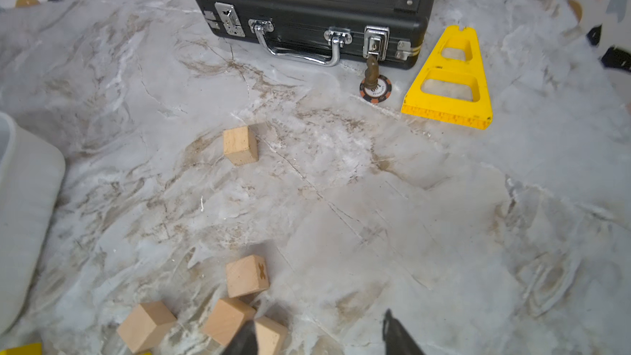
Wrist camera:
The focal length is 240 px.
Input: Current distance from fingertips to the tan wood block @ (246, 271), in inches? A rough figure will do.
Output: 6 inches
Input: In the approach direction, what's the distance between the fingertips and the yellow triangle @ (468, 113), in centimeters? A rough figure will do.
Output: 21 centimeters
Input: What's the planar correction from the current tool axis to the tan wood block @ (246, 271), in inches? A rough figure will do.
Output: left by 3 inches, down by 3 inches
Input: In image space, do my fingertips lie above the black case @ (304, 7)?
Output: no
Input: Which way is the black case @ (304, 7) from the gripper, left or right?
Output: left
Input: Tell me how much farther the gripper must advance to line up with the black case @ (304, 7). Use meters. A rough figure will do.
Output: 0.28 meters
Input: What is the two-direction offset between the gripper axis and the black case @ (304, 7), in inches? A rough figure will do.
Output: left by 1 inch, up by 6 inches
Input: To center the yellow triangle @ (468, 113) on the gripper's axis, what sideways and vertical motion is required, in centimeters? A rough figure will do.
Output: right by 16 centimeters, up by 4 centimeters
